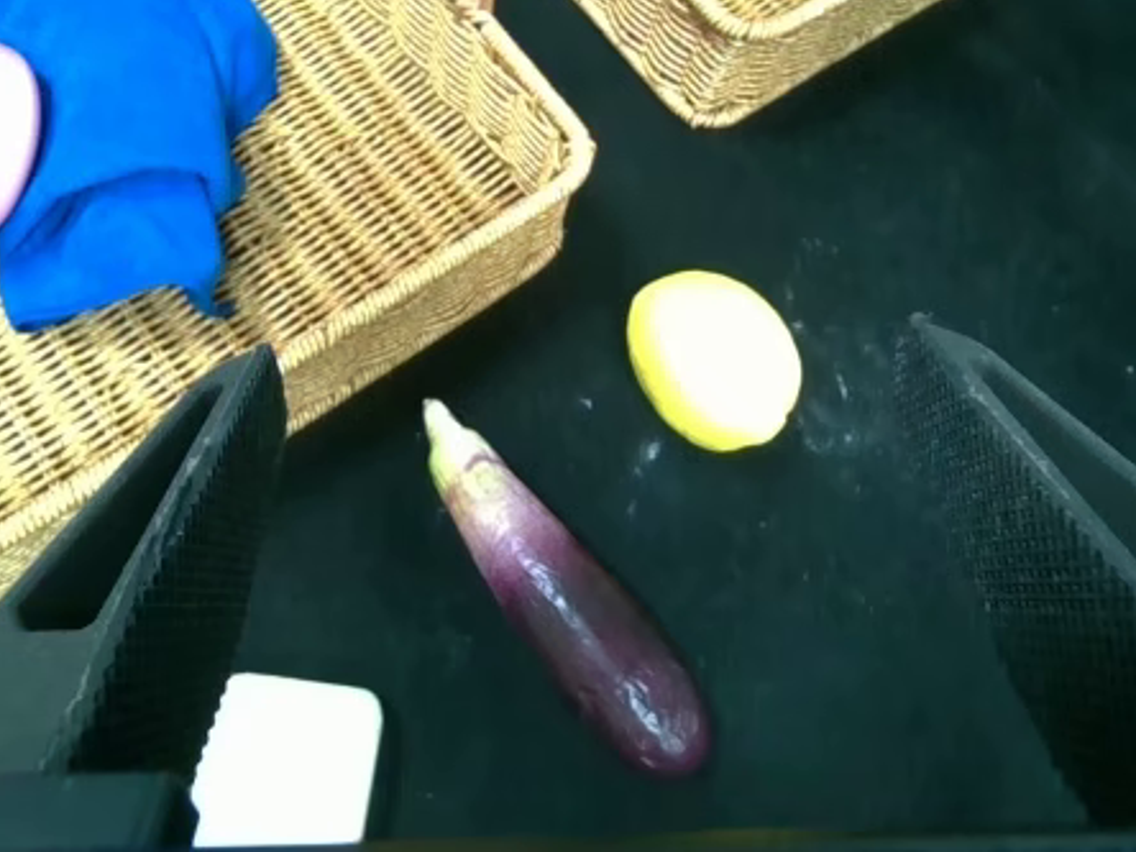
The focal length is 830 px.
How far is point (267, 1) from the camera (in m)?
0.42
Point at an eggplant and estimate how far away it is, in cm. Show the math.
Pixel: (574, 612)
Edge pixels: (425, 419), (694, 770)
Apparent size = √((694 - 425)² + (770 - 419)²) = 442 px
Actual size ≈ 16.9 cm
Depth = focal length · actual size / apparent size = 830 · 16.9 / 442 = 31.7 cm
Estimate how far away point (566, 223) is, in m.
0.41
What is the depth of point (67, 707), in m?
0.07
